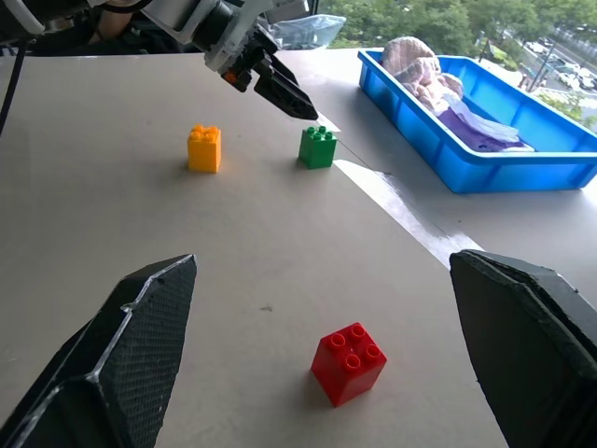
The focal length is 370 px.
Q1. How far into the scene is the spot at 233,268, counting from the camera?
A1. Looks like 30 cm.

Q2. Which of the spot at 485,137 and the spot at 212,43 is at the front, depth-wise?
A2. The spot at 212,43 is the nearer one.

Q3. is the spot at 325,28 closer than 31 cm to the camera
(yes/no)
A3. no

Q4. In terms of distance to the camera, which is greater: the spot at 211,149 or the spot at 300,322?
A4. The spot at 211,149 lies farther out.

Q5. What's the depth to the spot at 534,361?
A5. Roughly 6 cm.

